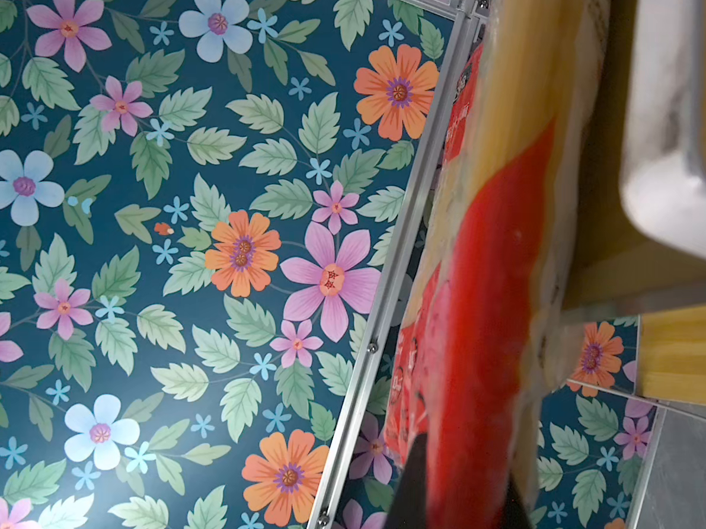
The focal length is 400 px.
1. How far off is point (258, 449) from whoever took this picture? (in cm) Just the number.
60
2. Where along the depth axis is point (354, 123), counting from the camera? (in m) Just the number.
0.54
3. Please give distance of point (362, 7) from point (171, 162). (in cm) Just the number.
31
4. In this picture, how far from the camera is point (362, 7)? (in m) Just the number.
0.52
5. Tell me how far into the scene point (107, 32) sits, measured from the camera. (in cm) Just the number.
56
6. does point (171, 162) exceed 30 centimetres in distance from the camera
Yep.
